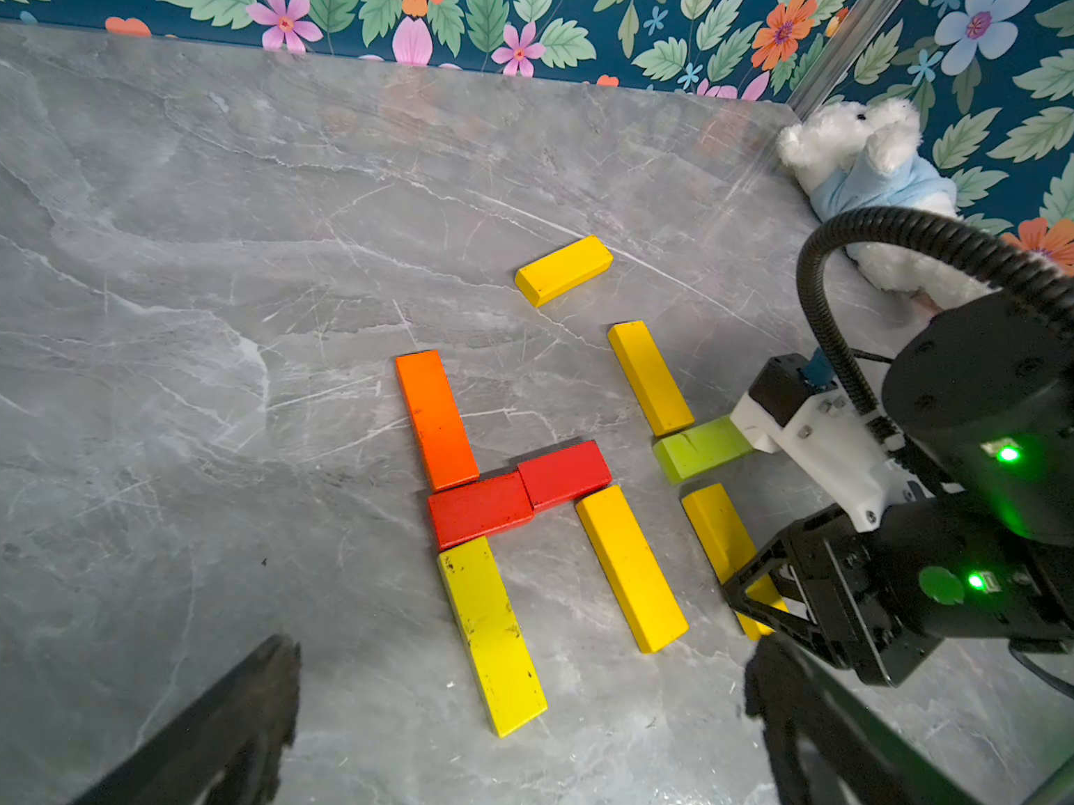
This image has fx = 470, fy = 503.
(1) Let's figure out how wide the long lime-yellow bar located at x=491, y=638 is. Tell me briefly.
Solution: I'd say 2.9 centimetres.
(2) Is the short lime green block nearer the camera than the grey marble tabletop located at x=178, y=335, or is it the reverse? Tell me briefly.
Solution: The grey marble tabletop is closest.
